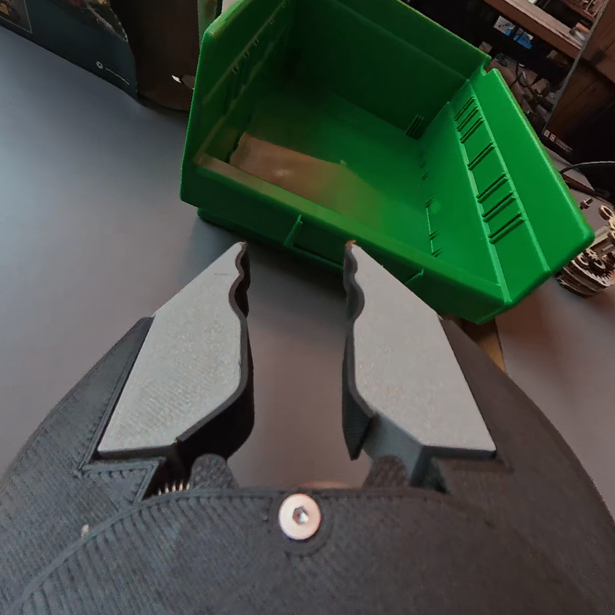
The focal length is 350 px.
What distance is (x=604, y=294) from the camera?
13.13 inches

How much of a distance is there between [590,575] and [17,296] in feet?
0.648

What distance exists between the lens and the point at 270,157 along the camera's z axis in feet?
0.882

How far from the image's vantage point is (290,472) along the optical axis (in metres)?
0.162

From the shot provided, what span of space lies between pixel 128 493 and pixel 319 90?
1.357ft

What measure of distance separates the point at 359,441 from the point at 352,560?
29mm

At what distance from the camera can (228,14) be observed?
0.471 feet

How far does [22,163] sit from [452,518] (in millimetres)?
245

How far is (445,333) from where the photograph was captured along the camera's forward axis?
0.091 m

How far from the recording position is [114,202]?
0.192 metres

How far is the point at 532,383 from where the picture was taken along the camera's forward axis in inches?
8.81

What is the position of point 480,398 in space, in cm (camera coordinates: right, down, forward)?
(3.6, 1.9, 7.5)

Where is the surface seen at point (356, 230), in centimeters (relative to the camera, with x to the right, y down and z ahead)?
(2.7, -4.3, 18.7)

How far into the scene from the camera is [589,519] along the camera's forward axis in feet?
0.190

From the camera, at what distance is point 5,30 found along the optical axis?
22.2 centimetres

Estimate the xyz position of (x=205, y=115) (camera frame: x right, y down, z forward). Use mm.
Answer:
(-49, -93, 157)
